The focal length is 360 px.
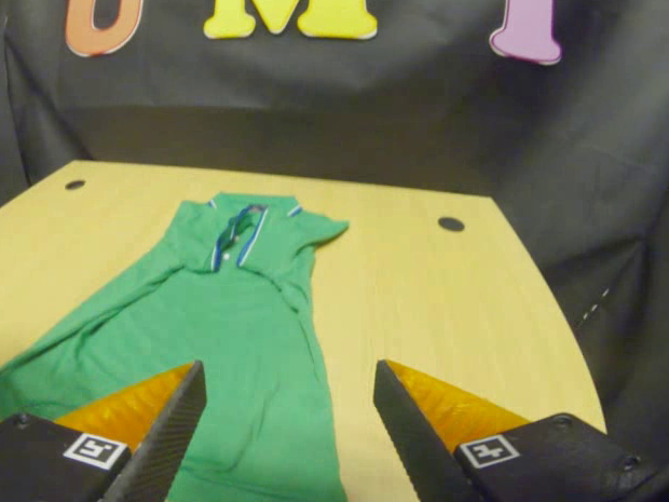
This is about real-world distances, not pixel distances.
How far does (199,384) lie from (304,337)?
0.262 metres

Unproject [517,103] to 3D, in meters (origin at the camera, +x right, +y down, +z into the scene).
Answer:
(0.376, -0.315, 0.556)

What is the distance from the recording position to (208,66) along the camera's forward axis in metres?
0.567

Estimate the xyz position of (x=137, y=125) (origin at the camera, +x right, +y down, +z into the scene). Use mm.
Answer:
(-452, -323, 654)

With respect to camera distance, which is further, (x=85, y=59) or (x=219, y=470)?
(x=85, y=59)

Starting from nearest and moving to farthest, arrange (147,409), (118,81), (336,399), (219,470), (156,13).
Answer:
(147,409) → (219,470) → (336,399) → (156,13) → (118,81)

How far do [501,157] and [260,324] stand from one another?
60.8 cm

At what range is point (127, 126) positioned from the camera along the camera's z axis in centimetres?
65.5

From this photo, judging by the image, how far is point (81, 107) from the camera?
61.6 cm

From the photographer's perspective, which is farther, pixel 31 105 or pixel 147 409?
pixel 31 105

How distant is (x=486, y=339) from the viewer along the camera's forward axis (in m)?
0.407

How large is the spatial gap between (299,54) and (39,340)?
0.677 m

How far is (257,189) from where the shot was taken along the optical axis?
68.5cm

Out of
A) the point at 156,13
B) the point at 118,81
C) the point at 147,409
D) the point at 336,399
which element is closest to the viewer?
the point at 147,409

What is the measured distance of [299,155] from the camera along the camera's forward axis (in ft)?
2.303

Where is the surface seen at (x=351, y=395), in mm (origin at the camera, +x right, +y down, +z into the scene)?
(22, 172, 333)

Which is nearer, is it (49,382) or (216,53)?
(49,382)

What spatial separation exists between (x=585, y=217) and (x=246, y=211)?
71.2 cm

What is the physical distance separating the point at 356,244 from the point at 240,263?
19.2cm

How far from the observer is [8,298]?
0.328 m

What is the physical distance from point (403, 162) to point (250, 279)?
0.435 m

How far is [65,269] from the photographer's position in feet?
1.343

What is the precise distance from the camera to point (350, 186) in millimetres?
739
